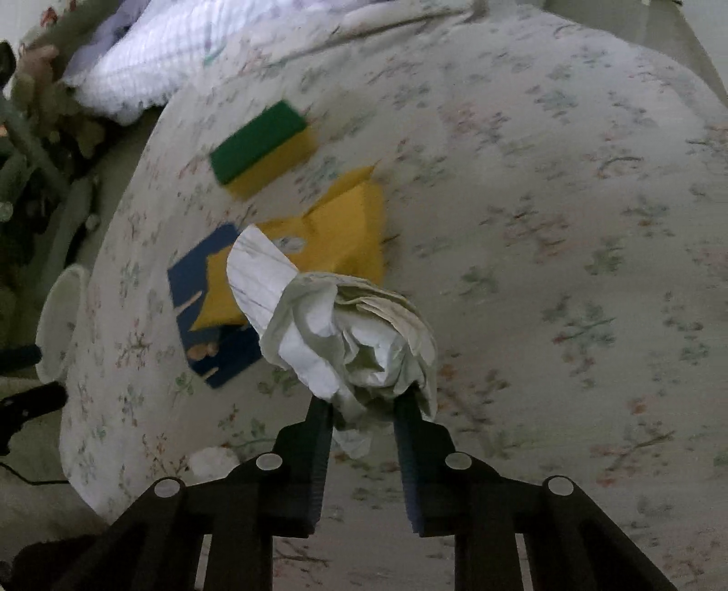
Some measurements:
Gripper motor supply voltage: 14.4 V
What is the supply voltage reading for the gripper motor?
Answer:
The gripper motor supply voltage reads 14.4 V.
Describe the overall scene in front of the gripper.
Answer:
A black two-fingered gripper is over a pale surface covered in a floral cloth. Several small household items lie on the cloth, and a checked piece of fabric is at the top. Some clutter, including a pale container, is visible on the left.
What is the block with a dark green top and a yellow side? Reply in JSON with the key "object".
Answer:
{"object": "sponge"}
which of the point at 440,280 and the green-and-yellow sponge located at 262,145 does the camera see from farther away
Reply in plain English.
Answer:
The green-and-yellow sponge located at 262,145 is more distant.
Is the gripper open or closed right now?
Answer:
Partly closed, around an object
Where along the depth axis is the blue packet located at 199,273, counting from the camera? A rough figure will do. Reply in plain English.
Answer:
I'd estimate 19 centimetres.
